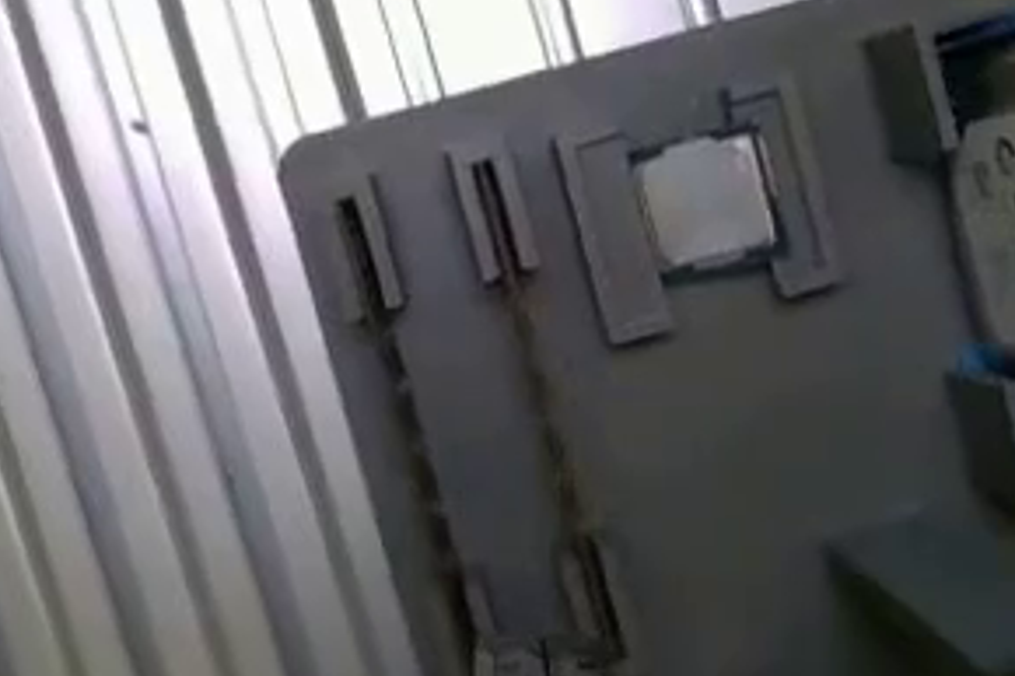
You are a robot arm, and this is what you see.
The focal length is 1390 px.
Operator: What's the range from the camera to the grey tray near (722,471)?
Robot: Relative to the camera, the grey tray near (722,471) sits at a depth of 37.5 cm.
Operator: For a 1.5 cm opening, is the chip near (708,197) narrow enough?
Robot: no
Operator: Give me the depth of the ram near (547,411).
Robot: In camera coordinates, the ram near (547,411) has a depth of 37.1 cm.
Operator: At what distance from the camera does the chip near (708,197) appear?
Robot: The chip near (708,197) sits 36.3 cm from the camera.
